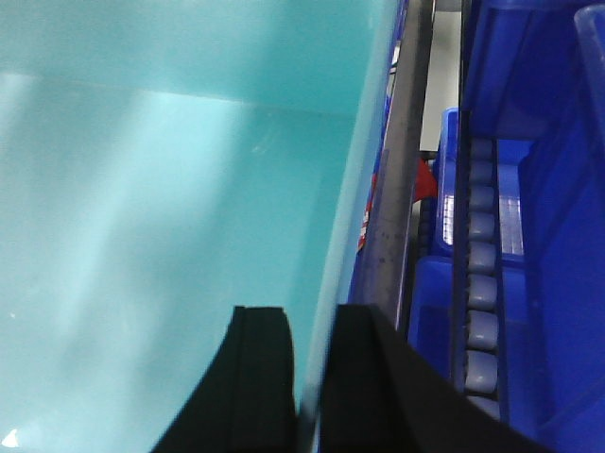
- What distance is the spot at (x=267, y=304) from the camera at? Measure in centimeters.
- 21.1 cm.
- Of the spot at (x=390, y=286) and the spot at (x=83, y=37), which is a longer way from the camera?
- The spot at (x=390, y=286).
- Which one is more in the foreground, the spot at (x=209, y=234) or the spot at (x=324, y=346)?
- The spot at (x=324, y=346).
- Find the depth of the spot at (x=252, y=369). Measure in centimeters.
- 8.9 cm.
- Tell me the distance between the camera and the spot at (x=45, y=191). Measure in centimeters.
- 23.0 cm.
